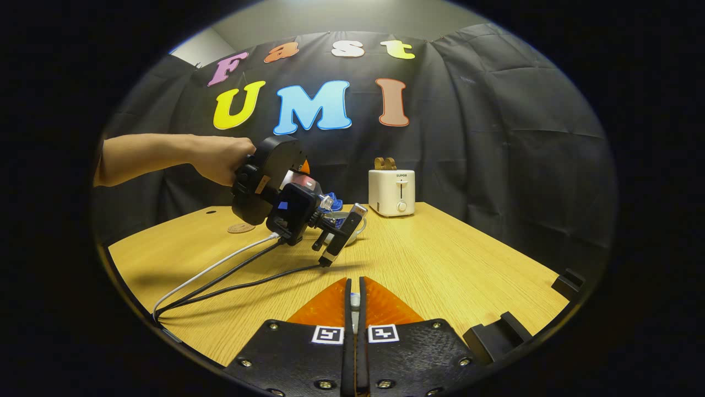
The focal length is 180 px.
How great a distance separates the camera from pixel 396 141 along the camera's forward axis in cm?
74.3

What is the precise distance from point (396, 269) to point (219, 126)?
1.007 metres

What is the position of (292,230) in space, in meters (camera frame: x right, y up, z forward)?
(-0.075, -0.038, 0.203)

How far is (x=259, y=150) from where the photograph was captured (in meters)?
0.181

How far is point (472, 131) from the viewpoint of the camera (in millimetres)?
596

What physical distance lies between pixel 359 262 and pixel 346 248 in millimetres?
65

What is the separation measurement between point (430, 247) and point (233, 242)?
46.5 cm

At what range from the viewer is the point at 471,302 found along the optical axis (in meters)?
0.154

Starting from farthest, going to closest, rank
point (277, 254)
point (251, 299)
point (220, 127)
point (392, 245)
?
1. point (220, 127)
2. point (392, 245)
3. point (277, 254)
4. point (251, 299)

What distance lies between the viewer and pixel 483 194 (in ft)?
1.948

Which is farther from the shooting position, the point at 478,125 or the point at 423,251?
the point at 478,125

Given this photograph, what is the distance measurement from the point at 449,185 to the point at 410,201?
32.2 cm

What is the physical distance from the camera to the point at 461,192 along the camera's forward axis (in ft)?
2.244

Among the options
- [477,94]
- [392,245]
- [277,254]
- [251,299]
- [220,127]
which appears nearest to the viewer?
[251,299]

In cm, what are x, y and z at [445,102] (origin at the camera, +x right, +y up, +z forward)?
(46.1, 56.6, 65.6)

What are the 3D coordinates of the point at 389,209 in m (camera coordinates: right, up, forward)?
(0.113, -0.025, 0.554)

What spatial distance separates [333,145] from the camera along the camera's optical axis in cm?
71.9

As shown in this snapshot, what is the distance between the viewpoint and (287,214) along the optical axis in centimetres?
20.2

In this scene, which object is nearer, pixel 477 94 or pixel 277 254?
pixel 277 254

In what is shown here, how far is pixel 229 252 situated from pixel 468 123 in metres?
1.012

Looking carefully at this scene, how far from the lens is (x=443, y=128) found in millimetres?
695

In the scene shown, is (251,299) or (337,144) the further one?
(337,144)

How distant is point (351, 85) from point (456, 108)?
521 mm
